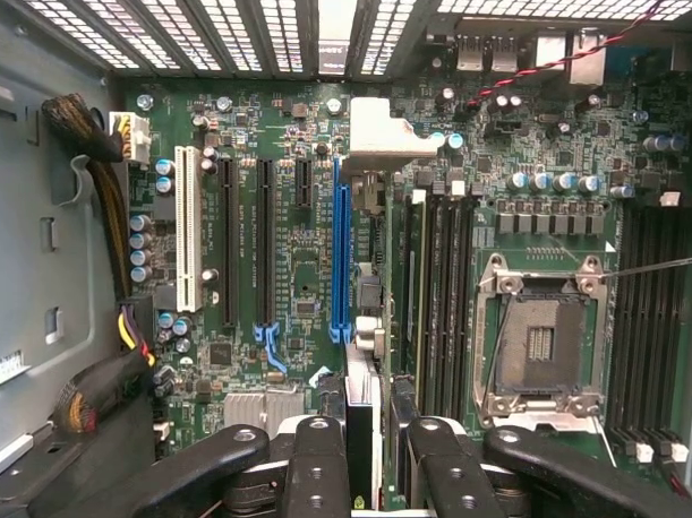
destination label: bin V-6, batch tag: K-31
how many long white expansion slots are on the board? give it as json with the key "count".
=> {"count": 1}
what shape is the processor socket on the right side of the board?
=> it's roughly square.
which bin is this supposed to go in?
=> it should go in bin V-6.
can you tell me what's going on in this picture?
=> a gripper is reaching into an open computer case with a green motherboard that has expansion slots, memory slots and a processor socket.
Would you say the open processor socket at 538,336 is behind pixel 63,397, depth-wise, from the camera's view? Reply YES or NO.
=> YES
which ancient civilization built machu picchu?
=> the inca
